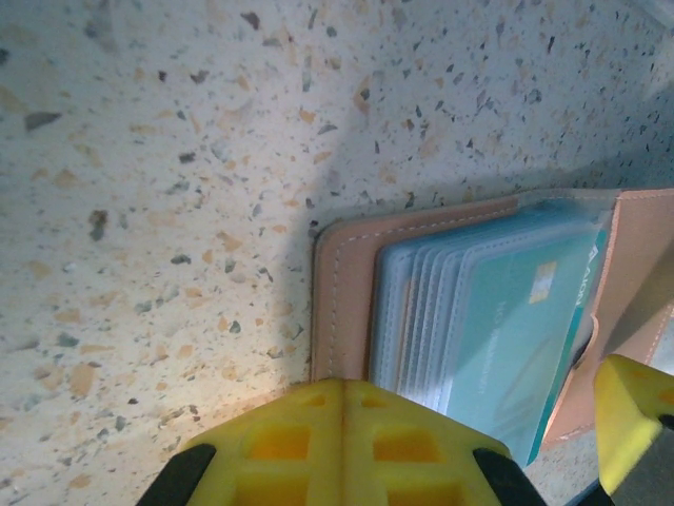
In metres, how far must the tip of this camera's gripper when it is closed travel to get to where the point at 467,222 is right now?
0.050

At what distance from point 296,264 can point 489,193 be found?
0.056 meters

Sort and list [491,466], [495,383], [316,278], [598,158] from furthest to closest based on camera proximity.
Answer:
[598,158]
[495,383]
[316,278]
[491,466]

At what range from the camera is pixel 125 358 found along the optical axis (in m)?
0.065

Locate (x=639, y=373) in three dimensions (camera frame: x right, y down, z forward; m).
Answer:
(0.098, 0.039, 0.131)

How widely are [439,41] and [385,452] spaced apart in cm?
7.7

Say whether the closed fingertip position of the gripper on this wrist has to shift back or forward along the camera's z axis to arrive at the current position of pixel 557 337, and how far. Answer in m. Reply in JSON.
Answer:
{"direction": "forward", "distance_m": 0.022}

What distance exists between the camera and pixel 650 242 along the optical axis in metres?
0.141

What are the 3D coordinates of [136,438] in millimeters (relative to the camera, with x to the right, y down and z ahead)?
(-35, 32, 71)

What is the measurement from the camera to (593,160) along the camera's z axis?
12.9 centimetres

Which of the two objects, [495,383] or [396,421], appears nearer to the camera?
[396,421]

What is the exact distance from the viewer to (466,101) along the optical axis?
0.088 meters

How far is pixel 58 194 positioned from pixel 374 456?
0.190 feet

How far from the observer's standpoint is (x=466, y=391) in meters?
0.099

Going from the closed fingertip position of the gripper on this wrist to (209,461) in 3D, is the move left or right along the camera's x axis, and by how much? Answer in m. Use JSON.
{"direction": "left", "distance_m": 0.020}

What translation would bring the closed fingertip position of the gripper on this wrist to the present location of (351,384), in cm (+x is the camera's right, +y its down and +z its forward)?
(0.2, -0.7, -0.7)

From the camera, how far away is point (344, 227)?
0.078 metres

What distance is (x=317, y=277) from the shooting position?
0.259ft

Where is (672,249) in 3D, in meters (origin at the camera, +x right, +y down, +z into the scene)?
(0.125, -0.001, 0.151)

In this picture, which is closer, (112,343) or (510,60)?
(112,343)

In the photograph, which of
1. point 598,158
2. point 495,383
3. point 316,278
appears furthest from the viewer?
point 598,158

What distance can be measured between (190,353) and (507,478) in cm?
5.3

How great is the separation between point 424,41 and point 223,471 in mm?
80

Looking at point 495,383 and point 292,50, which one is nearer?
point 292,50

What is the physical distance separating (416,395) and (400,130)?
58mm

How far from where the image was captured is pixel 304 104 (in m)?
0.067

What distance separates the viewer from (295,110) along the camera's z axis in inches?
2.61
